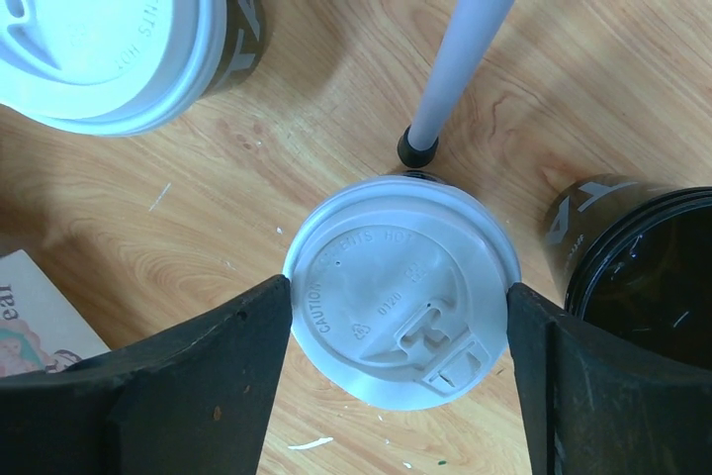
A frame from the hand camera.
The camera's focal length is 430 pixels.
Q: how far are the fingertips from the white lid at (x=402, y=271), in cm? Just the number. 1.8
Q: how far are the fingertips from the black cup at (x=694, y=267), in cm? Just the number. 15.0
